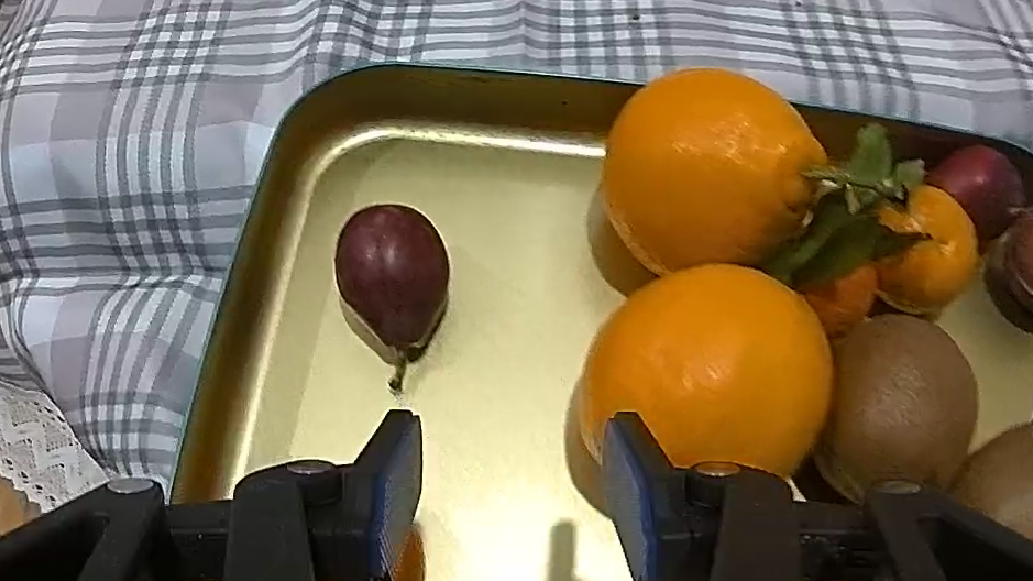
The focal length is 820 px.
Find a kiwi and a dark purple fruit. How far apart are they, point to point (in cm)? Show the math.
Kiwi: at (902, 418), depth ≈ 21.1 cm
Dark purple fruit: at (388, 250), depth ≈ 25.0 cm
Offset in the image plane ≈ 15.6 cm
Depth offset = 25.0 − 21.1 = 3.9 cm
Total distance = √(offset in the image plane² + depth offset²) = √(15.6² + 3.9²) = 16.1 cm
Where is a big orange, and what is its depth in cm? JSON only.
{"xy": [713, 354], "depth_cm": 19.9}
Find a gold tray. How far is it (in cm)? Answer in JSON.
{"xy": [498, 155], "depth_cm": 30.5}
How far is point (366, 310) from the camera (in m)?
0.25
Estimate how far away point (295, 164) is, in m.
0.29
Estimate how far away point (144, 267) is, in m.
0.32
